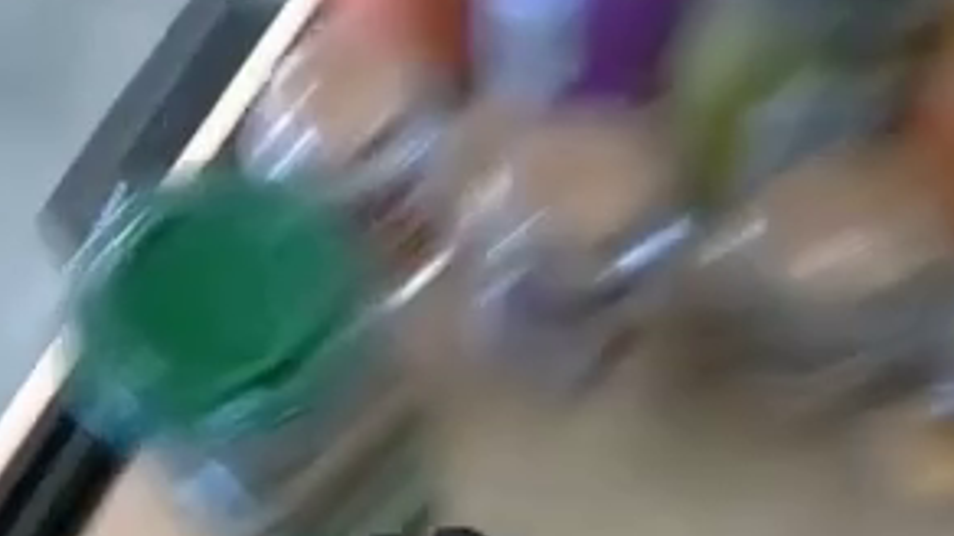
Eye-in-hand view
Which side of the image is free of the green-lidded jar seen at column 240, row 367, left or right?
right
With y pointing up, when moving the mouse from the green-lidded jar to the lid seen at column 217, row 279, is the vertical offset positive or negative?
positive
